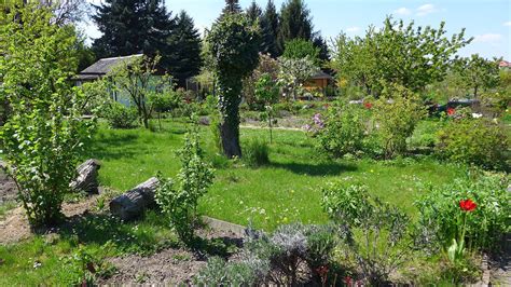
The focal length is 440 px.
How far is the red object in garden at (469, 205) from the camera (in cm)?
418.0
